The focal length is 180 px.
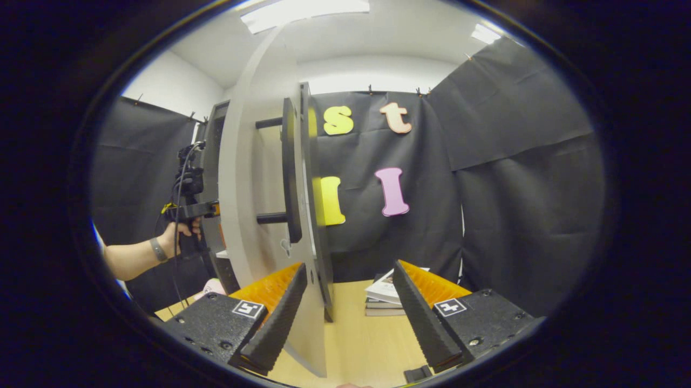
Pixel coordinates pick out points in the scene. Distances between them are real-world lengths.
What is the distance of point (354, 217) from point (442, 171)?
0.622 metres

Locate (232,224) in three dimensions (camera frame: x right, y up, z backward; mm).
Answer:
(-77, -21, -98)

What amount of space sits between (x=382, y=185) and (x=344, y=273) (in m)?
0.631

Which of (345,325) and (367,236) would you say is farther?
(367,236)

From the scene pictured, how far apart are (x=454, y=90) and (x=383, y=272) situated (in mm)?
1375

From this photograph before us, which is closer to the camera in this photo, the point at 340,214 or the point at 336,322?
the point at 336,322

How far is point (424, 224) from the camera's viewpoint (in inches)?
36.80

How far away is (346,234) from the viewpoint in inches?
37.75

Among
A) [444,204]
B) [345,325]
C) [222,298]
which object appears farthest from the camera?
[444,204]

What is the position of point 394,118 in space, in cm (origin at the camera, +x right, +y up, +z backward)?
(32.1, 60.2, -100.5)

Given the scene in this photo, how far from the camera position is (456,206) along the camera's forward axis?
90.3 centimetres

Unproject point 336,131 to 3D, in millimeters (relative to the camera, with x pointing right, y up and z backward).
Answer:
(-65, 477, -1011)

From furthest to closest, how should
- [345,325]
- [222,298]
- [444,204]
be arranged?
1. [444,204]
2. [345,325]
3. [222,298]

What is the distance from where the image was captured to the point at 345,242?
3.135ft

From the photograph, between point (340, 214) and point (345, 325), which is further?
point (340, 214)

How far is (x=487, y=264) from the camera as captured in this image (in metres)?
0.658

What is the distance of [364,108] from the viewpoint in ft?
3.451

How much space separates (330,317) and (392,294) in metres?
0.244

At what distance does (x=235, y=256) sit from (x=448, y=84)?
4.404 feet

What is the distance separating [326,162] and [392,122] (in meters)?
0.529

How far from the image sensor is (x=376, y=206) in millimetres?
964

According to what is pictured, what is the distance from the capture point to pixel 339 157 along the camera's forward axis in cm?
100.2

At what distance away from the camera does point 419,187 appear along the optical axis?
95.2 centimetres
